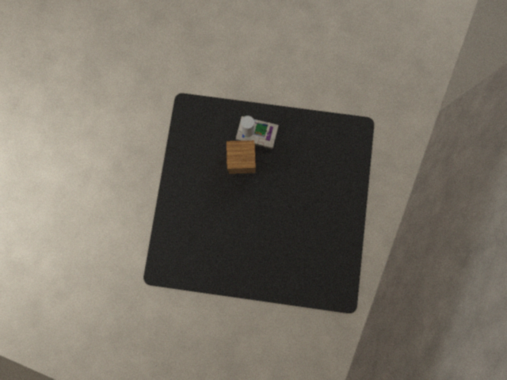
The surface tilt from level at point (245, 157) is 0 deg.
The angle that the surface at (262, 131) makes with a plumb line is 90 deg.
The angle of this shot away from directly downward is 8 deg.
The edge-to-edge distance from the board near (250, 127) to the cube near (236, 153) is 0.5 cm.
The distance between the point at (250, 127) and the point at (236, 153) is 5.3 cm.
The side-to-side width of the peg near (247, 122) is 2.3 cm.
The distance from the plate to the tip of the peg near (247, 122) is 5.2 cm.
